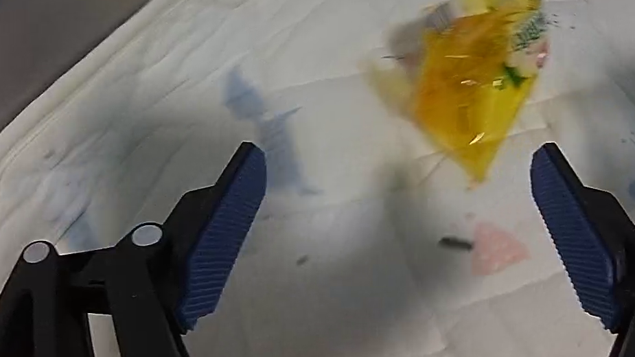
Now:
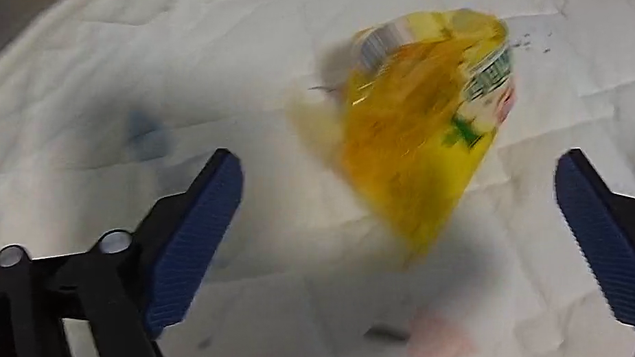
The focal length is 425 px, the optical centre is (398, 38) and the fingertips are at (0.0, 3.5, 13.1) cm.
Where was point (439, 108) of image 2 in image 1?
[492, 56]
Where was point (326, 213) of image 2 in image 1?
[402, 151]
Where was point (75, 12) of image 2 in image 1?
out of view
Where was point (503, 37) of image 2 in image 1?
[538, 8]
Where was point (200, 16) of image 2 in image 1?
[281, 3]
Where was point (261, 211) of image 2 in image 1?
[347, 152]
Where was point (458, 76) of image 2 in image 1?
[505, 33]
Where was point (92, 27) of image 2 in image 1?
[197, 7]
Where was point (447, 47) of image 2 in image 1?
[493, 17]
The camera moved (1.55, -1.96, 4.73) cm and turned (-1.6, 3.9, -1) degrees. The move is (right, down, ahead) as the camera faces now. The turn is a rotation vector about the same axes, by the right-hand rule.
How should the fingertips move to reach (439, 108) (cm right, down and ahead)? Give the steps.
Same point in image 1: (492, 56)
Lens distortion: small
Without the rotation = (492, 56) rotated by (1.6, -3.9, 1) degrees = (462, 45)
Shift in y = 45 - 108 = -63 px
Pixels from centre = 45 - 38 = 7 px
Depth = (focal length * move down - pixels from centre * move ahead) / shift = (425 * (-1.96) - 7 * 4.73) / (-63) = (-833 - 33.11) / (-63) = -866.11 / (-63) = 13.7 cm
Right of the camera = (x - centre x) * depth / focal length = (439 - 398) * 13.7 / 425 = 1.3 cm
Down from the camera = (y - centre y) * depth / focal length = (108 - 38) * 13.7 / 425 = 2.3 cm
Offset = (right, down, depth) - fingertips = (1.3, 2.3, 13.7) - (0.0, 3.5, 13.1) = (1.3, -1.2, 0.6) cm
If I closed now, would that point be between the fingertips? maybe
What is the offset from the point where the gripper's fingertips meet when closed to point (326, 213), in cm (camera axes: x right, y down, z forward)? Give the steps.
Same point in image 1: (402, 151)
Lens distortion: too large to triangulate
Estimated depth ≈ 15.3 cm
Right of the camera ≈ -2.8 cm
Down from the camera ≈ 6.8 cm
Offset = (right, down, depth) - fingertips = (-2.8, 6.8, 15.3) - (0.0, 3.5, 13.1) = (-2.8, 3.3, 2.2) cm
If I closed now, would that point be between the fingertips? no
